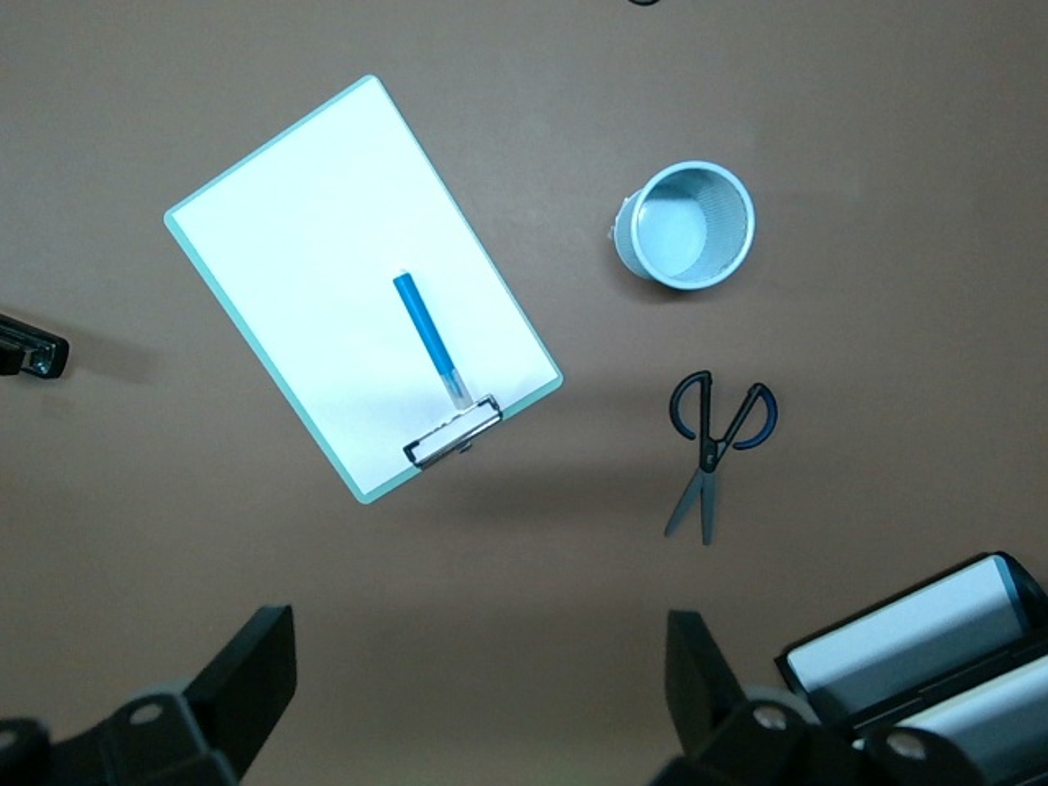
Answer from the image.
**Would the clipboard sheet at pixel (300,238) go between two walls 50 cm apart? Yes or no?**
Yes.

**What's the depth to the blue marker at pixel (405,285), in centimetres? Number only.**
53.9

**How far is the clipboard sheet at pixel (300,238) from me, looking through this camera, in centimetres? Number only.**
54.8

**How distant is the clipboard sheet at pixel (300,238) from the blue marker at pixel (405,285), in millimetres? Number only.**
103

